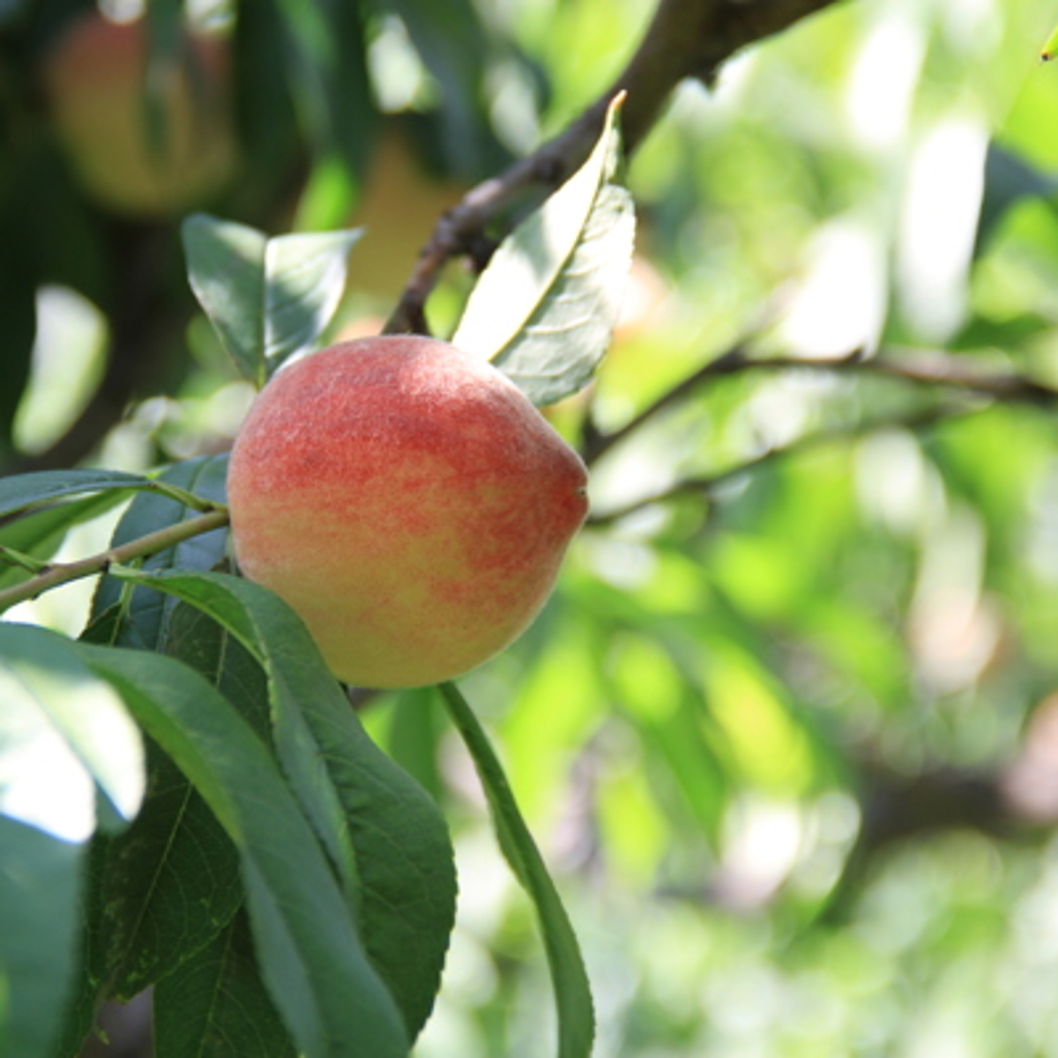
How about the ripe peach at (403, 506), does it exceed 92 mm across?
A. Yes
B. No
B
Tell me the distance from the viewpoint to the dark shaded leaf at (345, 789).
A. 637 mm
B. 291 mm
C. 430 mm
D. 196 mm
C
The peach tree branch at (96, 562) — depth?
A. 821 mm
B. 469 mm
B
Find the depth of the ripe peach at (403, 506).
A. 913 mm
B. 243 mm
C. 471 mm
C
